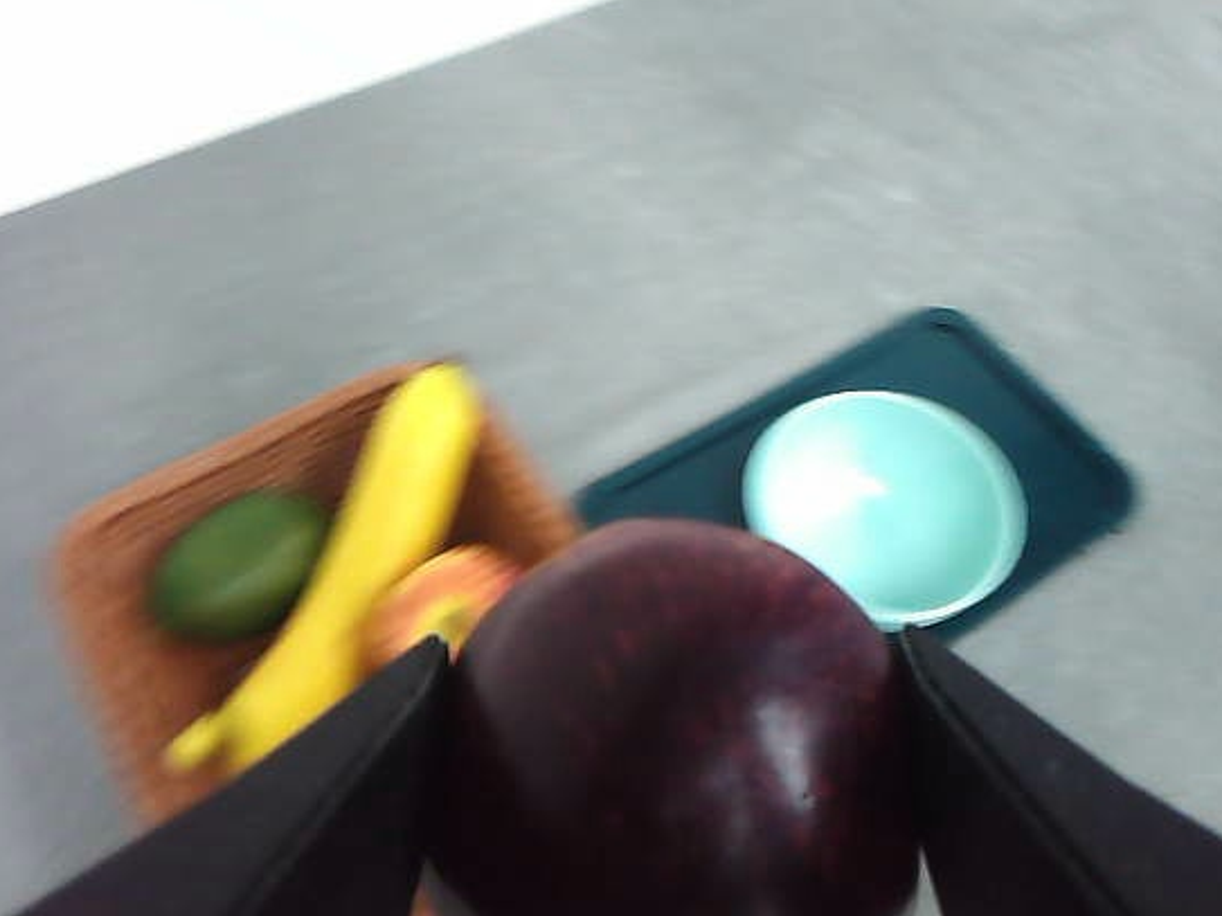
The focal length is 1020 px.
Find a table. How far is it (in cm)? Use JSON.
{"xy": [1200, 169], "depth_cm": 69.4}
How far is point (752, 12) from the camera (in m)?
0.77
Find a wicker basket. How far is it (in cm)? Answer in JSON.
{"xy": [111, 575], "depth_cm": 44.3}
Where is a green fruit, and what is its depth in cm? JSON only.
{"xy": [239, 563], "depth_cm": 43.7}
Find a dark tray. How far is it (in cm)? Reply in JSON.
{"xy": [1074, 469], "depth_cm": 55.0}
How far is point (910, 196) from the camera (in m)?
0.67
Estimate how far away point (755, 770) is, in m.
0.09
